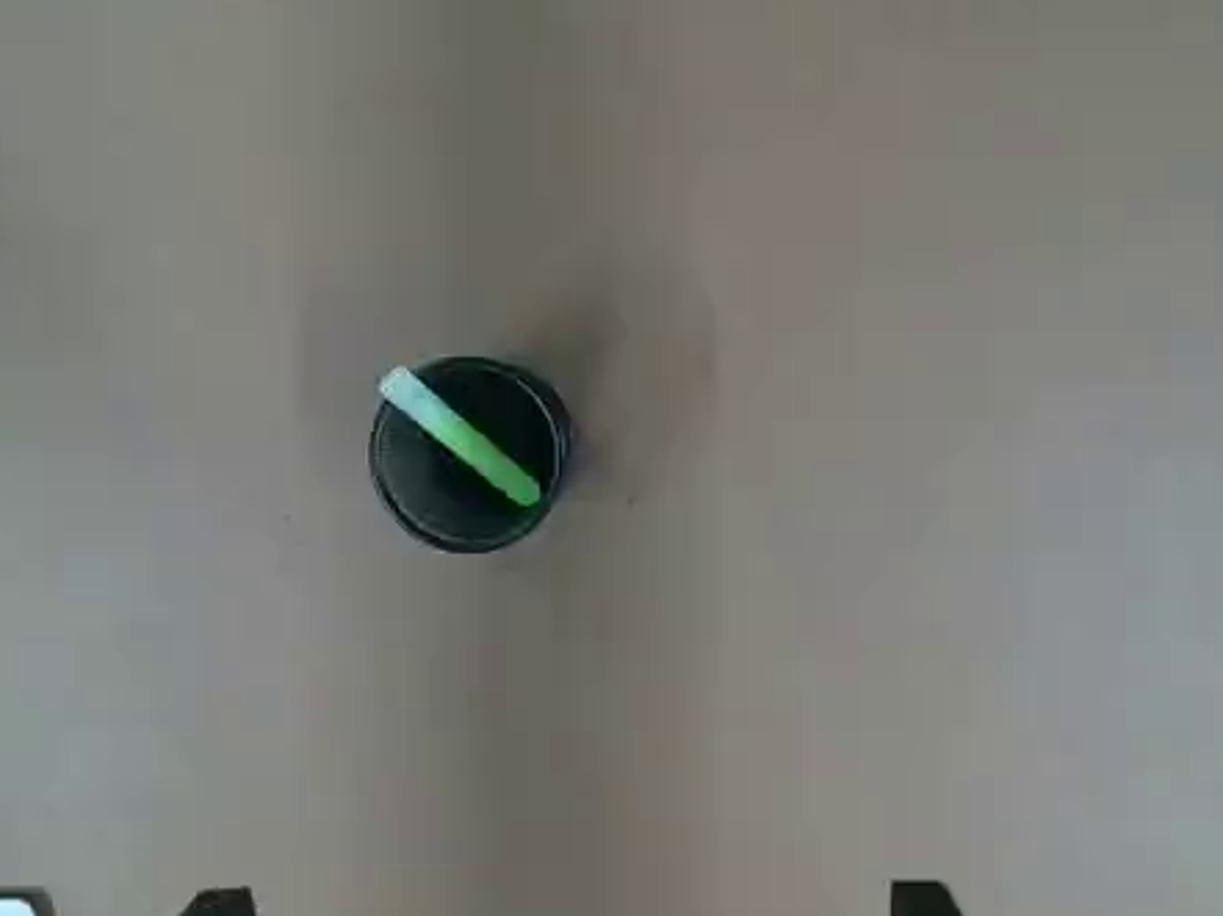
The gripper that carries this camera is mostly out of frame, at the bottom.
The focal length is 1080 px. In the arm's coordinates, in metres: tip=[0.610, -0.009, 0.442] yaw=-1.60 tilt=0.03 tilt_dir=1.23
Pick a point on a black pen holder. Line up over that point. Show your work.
Black pen holder: pixel (430, 482)
Where the gripper would land: (653, 529)
Gap right in the image ≈ -0.100 m
Gap up in the image ≈ 0.033 m
Image right, in the arm's axes = (cos(yaw), sin(yaw)) = (cos(-1.60), sin(-1.60)) = (-0.029, -1.000)
Image up, in the arm's axes = (-sin(yaw), cos(yaw)) = (1.000, -0.029)
Move = gap right × image right + gap up × image up = -0.100 × (-0.029, -1.000) + 0.033 × (1.000, -0.029) = (0.036, 0.099) m
New position = tip + move = (0.610, -0.009) + (0.036, 0.099) = (0.646, 0.090) m
Length of the move = √(0.036² + 0.099²) = 0.105 m
Lined up to begin with (within 0.02 m)? 0.105 ≥ 0.02, so no
